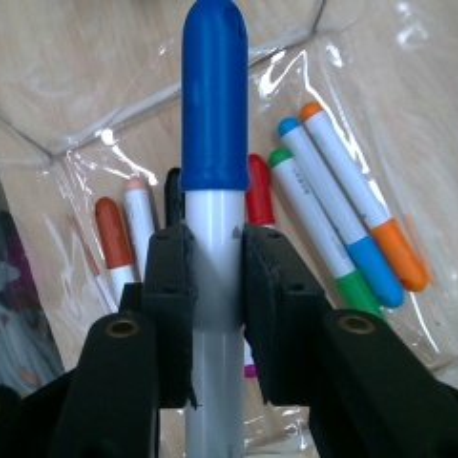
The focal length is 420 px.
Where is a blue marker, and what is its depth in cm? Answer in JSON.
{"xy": [365, 252], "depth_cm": 25.1}
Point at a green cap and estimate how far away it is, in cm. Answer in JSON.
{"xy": [353, 287], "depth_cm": 25.1}
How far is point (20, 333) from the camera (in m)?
0.288
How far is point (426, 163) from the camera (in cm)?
26.7
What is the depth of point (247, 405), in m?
0.266
